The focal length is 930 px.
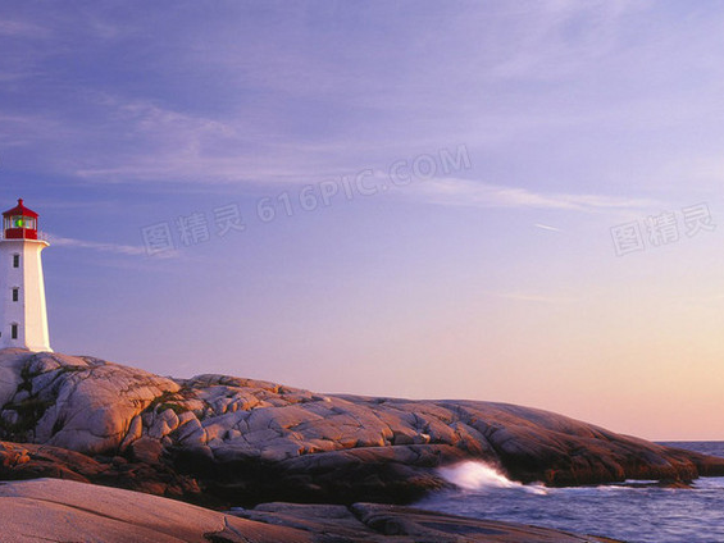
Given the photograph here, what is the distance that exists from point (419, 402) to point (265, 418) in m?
11.3

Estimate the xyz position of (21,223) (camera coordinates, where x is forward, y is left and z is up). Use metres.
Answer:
(56.80, 21.23, 2.98)

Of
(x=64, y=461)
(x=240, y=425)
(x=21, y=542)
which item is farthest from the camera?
(x=240, y=425)

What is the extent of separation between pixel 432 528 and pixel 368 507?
3874 mm

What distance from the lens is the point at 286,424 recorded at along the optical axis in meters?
41.5

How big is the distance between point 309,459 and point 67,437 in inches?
434

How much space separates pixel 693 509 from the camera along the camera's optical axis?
34166 millimetres

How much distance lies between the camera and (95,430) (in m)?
40.0

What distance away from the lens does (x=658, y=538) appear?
26.2 m

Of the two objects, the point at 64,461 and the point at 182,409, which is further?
the point at 182,409

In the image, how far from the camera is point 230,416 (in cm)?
4259

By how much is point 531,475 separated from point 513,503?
10.4 m

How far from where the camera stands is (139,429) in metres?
40.7

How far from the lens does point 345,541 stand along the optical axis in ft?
59.5

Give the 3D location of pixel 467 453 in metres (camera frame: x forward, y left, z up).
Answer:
(43.37, -4.87, -8.52)

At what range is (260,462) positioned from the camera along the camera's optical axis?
1482 inches

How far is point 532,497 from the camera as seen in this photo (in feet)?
121

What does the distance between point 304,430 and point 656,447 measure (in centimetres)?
2151

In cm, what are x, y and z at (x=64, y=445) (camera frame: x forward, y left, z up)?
(3992, 1299, -759)

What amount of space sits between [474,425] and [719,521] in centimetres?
1765

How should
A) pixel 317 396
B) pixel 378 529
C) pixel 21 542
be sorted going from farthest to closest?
pixel 317 396, pixel 378 529, pixel 21 542

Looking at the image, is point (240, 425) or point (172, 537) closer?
point (172, 537)

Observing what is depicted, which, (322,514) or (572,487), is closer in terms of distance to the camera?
(322,514)
